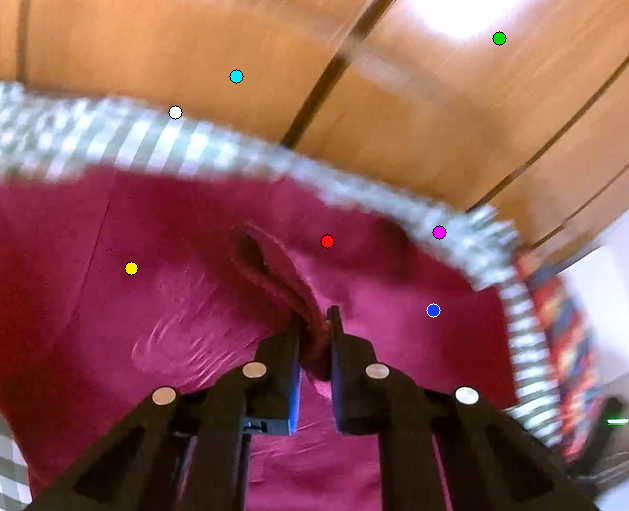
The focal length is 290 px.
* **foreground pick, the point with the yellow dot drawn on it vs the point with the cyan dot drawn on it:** point with the yellow dot drawn on it
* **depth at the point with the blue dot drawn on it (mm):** 261
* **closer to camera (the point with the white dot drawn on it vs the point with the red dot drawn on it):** point with the red dot drawn on it
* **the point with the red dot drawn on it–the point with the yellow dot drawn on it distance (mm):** 150
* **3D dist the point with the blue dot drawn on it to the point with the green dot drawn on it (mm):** 353
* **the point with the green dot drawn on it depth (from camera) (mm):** 239
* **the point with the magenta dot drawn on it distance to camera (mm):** 381
